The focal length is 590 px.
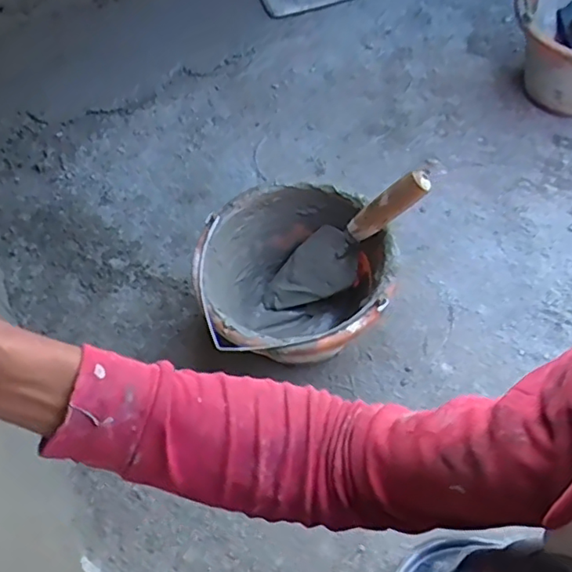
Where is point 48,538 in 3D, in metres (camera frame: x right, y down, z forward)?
(-0.241, 0.257, 0.604)

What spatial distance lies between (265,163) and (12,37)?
2.086ft

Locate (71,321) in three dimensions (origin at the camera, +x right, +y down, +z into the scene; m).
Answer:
(-0.325, 0.054, 0.899)

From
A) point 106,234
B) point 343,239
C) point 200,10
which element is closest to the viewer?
point 343,239

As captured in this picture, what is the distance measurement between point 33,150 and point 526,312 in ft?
2.92

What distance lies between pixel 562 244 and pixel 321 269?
1.268ft

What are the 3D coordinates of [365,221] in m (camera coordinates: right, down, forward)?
(0.098, -0.079, 0.728)

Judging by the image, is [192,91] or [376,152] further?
[192,91]

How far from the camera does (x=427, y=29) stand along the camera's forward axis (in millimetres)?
1202

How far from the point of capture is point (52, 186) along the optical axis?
1.04 metres

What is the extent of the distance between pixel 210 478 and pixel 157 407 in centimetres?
6.1

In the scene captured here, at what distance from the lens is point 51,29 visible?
1.25m

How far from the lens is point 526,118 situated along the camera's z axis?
1046 mm

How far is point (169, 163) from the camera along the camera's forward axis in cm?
105.6

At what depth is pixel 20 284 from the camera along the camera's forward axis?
0.94 metres

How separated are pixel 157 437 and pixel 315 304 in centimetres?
52.6

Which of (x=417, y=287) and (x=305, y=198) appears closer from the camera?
(x=305, y=198)

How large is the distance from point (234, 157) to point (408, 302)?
409 millimetres

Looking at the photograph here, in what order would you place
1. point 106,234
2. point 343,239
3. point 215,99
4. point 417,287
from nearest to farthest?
point 343,239
point 417,287
point 106,234
point 215,99

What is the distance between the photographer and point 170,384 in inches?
14.04

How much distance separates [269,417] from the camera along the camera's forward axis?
1.231 feet

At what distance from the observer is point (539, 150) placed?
3.277 ft

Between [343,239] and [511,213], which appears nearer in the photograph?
[343,239]
